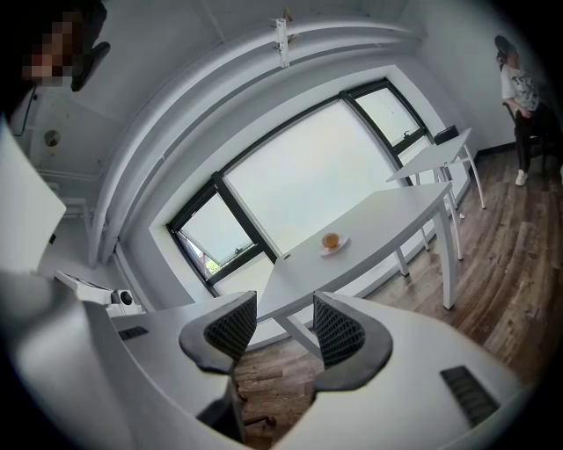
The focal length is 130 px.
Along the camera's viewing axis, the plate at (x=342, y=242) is 53.9 cm out.
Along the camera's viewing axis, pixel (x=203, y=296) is 125.3 cm out.
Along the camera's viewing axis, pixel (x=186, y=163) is 98.1 cm out.
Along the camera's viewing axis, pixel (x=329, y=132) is 119.7 cm out.
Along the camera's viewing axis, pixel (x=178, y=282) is 111.2 cm out.
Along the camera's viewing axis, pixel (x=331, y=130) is 119.3 cm out.
